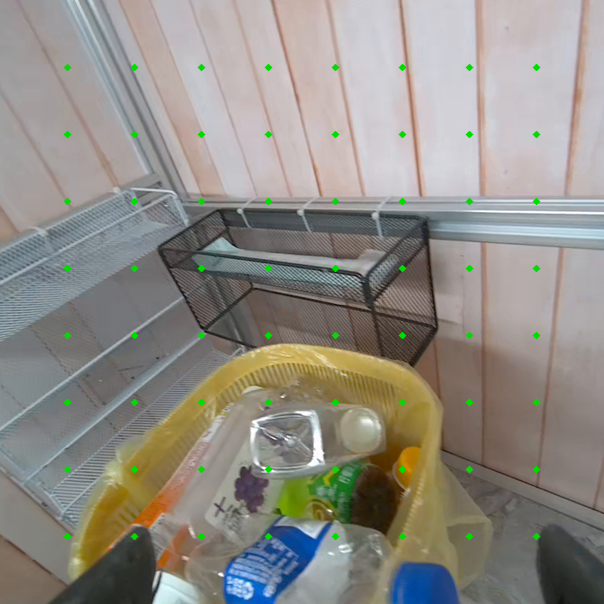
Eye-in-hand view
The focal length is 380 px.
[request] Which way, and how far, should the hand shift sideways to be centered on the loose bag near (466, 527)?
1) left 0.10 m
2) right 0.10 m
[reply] 2)
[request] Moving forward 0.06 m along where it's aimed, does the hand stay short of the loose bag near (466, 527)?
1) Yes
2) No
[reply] 1)
